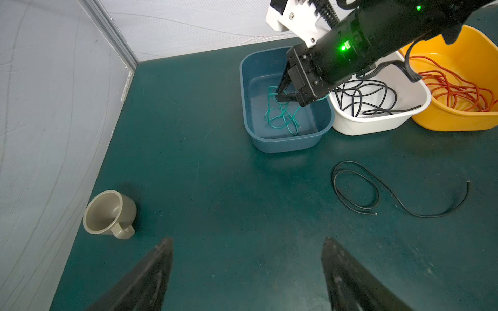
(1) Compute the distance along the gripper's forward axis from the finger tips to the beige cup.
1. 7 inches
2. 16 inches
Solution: 1.
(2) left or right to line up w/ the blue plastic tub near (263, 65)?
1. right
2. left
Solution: 1.
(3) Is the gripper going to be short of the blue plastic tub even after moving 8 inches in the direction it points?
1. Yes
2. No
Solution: 1.
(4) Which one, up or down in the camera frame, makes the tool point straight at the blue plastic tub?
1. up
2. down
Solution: 1.
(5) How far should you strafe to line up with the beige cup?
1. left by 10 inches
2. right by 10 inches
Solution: 1.
